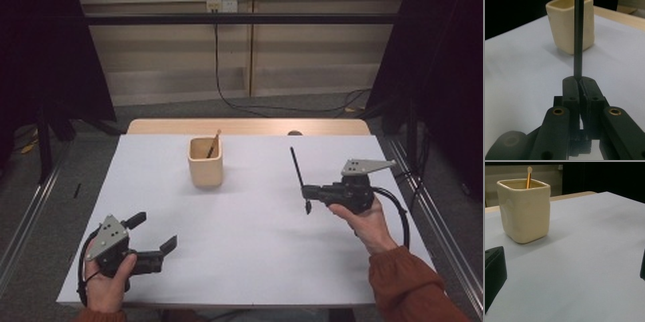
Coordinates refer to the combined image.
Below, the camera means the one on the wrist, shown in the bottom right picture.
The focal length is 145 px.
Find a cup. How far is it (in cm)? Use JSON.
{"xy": [524, 210], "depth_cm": 25.2}
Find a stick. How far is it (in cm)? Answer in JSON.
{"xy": [528, 176], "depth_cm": 30.5}
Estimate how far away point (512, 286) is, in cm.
20.9
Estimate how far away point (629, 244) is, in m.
0.323
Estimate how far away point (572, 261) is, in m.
0.263
